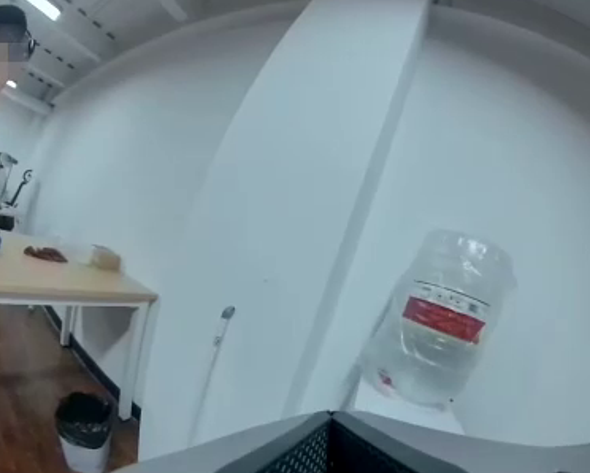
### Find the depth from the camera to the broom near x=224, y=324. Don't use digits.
Sixty-seven centimetres.

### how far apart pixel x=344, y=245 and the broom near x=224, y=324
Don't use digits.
Forty-two centimetres.

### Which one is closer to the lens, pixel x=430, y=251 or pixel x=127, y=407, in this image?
Pixel x=430, y=251.

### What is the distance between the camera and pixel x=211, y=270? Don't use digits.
Seventy-three centimetres.

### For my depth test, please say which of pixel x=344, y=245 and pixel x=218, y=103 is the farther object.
Pixel x=218, y=103.

